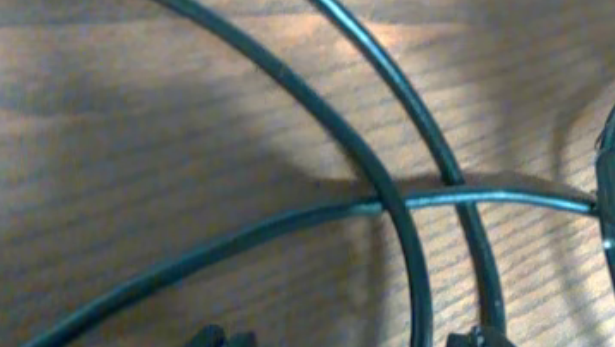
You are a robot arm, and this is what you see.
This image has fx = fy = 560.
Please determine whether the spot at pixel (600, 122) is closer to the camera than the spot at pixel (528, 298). no
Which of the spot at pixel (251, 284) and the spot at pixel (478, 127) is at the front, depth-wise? the spot at pixel (251, 284)
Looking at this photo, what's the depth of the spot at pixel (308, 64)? about 141 mm
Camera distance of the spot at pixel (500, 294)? about 137 mm
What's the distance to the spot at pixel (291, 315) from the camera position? about 123 mm
